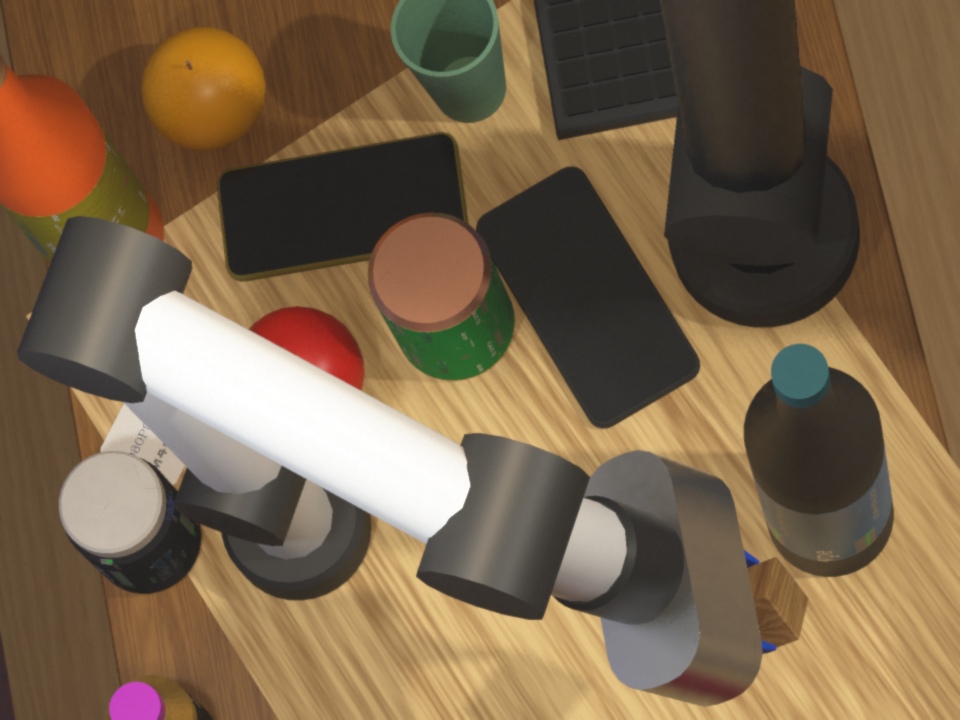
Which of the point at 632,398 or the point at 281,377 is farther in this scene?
the point at 632,398

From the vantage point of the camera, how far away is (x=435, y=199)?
7.310ft

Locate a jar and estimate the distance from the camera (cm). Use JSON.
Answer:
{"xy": [128, 522], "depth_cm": 209.7}

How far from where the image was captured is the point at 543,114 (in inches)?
88.30

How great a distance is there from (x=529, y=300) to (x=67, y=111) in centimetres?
31.9

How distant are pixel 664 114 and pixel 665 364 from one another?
6.35 inches

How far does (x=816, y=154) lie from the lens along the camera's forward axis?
2043mm

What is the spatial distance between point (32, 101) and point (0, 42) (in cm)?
100.5

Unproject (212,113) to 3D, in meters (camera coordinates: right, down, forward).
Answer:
(-0.165, -0.152, 2.210)

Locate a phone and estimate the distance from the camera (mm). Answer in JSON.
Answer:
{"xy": [588, 297], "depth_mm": 2195}

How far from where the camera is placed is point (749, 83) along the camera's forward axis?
6.091 ft

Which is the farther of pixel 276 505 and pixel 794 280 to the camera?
pixel 794 280

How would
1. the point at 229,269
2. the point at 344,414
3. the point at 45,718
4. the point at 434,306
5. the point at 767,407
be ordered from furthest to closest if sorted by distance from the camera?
1. the point at 45,718
2. the point at 229,269
3. the point at 434,306
4. the point at 767,407
5. the point at 344,414

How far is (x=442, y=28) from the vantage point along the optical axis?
2.217 m

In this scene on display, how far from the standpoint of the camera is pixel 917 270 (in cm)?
284.7

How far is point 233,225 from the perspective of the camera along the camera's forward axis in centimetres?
224.3

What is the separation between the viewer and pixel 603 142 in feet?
7.321

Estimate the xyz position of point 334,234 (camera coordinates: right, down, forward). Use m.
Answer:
(-0.091, -0.078, 2.231)

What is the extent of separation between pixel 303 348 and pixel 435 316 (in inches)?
3.69
